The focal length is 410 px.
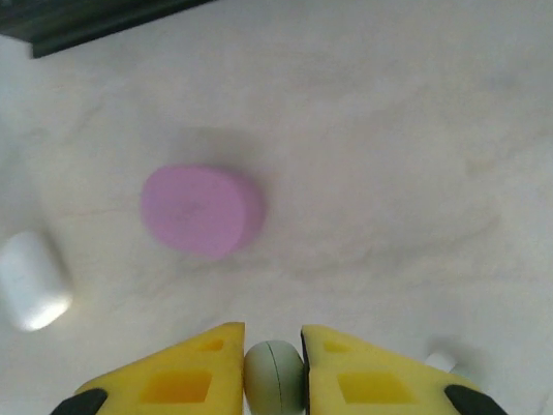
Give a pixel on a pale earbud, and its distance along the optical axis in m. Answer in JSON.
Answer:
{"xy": [273, 386], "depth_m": 0.085}

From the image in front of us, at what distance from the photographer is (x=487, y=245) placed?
16.0 cm

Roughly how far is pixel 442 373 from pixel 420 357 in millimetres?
116

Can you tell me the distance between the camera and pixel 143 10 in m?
0.205

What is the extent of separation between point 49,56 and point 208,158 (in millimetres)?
137

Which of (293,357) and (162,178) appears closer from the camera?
(293,357)

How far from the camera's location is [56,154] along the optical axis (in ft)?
0.838

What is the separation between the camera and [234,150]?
0.201 metres

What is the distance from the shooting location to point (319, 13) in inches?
6.97

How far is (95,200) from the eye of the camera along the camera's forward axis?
0.802 feet

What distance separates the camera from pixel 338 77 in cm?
17.7

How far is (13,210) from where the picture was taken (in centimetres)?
27.8

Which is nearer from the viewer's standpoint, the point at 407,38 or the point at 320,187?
the point at 407,38

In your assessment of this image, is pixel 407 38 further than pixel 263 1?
No

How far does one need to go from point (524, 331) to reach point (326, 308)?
79 millimetres

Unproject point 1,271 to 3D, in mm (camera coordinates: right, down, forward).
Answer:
(-176, 41, 255)

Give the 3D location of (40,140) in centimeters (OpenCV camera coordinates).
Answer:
(-15.5, -4.4, 26.0)

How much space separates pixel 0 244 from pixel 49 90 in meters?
0.120
